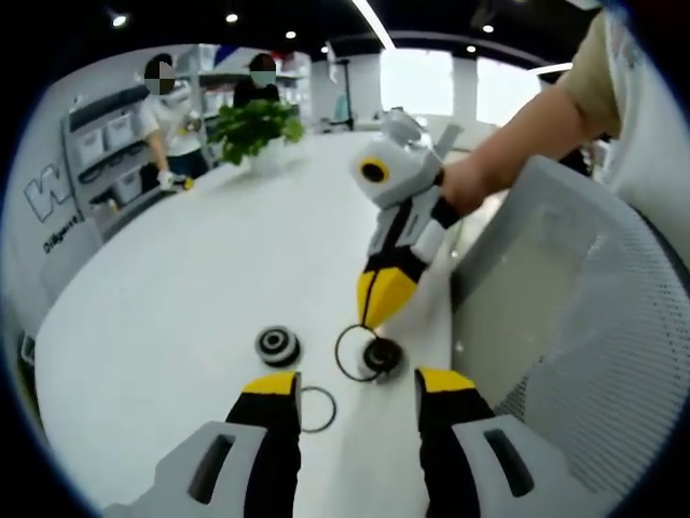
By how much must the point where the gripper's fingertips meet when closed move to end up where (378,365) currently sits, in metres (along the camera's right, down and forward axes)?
(0.018, 0.026, 0.063)

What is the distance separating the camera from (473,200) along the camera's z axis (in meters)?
0.220

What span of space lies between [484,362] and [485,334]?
0.033 metres

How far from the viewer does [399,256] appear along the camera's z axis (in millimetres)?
173

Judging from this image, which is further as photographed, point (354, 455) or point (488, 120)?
point (488, 120)

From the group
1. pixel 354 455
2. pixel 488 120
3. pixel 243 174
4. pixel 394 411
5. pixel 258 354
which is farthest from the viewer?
pixel 488 120

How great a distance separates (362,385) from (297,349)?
0.072 meters

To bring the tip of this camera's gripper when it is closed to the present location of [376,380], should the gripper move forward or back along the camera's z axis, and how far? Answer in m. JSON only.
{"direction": "forward", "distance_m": 0.071}

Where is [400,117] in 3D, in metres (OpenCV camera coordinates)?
(0.043, -0.133, 0.173)

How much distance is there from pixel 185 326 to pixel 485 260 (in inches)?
15.54

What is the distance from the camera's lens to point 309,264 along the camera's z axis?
320mm

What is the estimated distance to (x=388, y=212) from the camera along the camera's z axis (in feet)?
0.760

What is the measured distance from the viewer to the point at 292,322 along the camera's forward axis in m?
0.244

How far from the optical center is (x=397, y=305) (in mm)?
169

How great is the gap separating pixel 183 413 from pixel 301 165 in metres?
0.832

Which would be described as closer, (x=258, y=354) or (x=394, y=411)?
(x=394, y=411)

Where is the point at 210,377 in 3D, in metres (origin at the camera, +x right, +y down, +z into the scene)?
(-0.149, 0.118, 0.185)

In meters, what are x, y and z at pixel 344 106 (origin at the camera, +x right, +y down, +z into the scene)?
(-0.078, -1.424, 1.704)

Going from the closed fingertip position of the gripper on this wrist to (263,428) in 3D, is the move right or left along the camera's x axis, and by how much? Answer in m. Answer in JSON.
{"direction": "left", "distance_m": 0.033}

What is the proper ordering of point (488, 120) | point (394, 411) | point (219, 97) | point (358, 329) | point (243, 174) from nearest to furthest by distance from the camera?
point (394, 411) → point (358, 329) → point (243, 174) → point (219, 97) → point (488, 120)

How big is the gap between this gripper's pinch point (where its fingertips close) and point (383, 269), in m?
0.086

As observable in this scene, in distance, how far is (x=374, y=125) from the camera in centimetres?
313.2

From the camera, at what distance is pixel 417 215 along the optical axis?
0.609 ft

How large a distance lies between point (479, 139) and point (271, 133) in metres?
5.067

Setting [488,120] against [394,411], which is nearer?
[394,411]

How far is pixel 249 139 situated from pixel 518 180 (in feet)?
2.531

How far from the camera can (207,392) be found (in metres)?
0.171
